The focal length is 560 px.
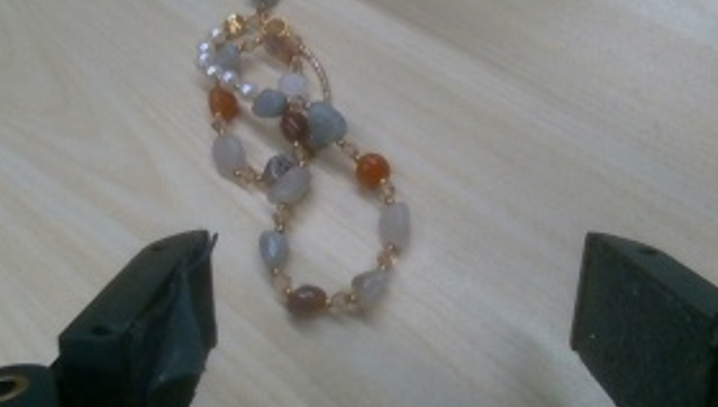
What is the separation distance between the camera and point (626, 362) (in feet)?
0.269

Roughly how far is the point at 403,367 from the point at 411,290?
1.8cm

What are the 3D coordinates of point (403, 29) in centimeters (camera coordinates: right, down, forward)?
(1.3, -5.1, 16.7)

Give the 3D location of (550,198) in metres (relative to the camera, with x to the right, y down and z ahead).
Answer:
(0.046, -0.001, 0.136)

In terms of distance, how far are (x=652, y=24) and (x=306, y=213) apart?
0.113m

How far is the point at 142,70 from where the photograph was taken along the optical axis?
167 millimetres

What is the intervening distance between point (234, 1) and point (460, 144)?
0.089 metres

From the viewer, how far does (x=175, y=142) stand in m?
0.153

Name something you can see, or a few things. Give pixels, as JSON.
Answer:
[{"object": "bracelet", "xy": [306, 165]}]

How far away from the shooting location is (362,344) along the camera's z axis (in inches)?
4.79

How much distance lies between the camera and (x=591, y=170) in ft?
0.458

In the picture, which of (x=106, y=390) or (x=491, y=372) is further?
(x=491, y=372)

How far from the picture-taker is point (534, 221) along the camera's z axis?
0.439 ft

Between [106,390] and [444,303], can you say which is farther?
[444,303]

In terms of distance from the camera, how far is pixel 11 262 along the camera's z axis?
13.7 cm

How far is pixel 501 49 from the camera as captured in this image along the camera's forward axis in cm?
16.1

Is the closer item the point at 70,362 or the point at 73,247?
the point at 70,362
